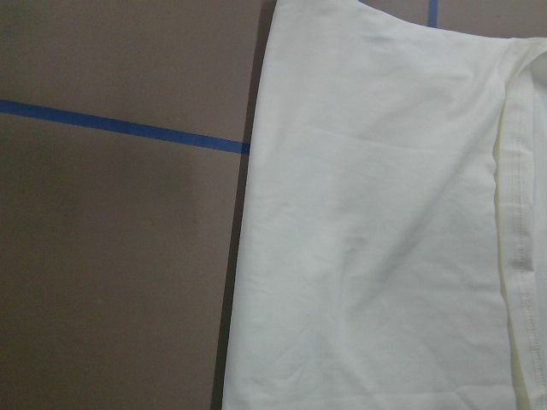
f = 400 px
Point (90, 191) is 0 in above the table.
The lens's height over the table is 13 in.
